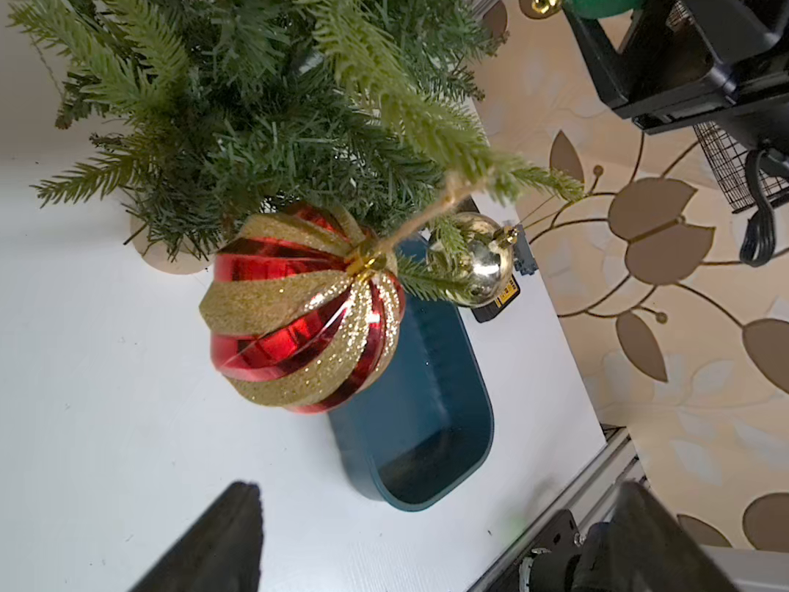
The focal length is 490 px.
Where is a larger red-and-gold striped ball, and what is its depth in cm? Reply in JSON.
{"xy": [305, 302], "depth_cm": 15.9}
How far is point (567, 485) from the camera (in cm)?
65.5
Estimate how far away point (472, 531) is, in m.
0.532
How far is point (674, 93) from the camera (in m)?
0.235
